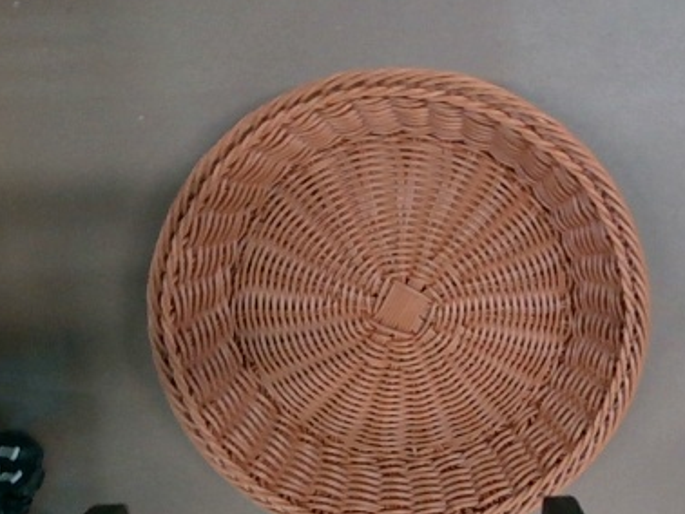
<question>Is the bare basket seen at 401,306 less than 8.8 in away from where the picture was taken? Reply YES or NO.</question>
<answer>NO</answer>
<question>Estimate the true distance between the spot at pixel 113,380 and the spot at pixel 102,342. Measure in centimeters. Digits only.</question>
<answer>3</answer>
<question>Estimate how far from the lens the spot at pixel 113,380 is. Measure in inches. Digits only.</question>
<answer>20</answer>
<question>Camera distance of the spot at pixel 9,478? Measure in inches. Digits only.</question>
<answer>19</answer>
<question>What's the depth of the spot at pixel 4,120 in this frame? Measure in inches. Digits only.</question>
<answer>18</answer>
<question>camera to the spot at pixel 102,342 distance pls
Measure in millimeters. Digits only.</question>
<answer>493</answer>
